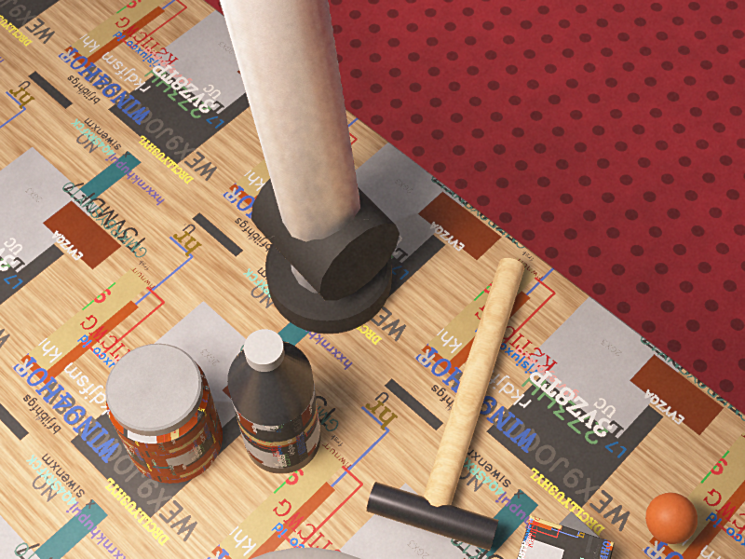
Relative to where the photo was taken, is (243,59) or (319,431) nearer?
(243,59)

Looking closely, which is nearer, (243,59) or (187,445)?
(243,59)

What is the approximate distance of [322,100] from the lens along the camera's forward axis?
2.753 ft

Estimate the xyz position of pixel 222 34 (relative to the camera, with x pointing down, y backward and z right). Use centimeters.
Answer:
(-27.0, -129.5, -16.5)

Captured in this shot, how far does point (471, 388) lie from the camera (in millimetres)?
1052

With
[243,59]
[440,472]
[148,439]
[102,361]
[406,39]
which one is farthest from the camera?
[406,39]

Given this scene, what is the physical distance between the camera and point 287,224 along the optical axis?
1.01 meters

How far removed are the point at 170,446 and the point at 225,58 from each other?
1.610ft

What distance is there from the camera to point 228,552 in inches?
39.67

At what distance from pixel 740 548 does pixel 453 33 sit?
4.927ft

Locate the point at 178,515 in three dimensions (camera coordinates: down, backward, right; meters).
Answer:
(0.205, -1.025, -0.169)

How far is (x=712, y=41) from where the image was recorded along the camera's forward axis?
229.7 centimetres

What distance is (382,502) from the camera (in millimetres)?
1002

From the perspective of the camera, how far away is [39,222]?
3.860ft

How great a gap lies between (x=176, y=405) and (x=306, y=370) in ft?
0.36

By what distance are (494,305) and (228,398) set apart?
259 millimetres

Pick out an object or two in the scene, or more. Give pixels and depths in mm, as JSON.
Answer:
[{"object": "ball", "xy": [671, 518], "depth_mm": 975}, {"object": "jar", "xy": [164, 413], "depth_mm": 943}]

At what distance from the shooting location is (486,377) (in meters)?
1.06
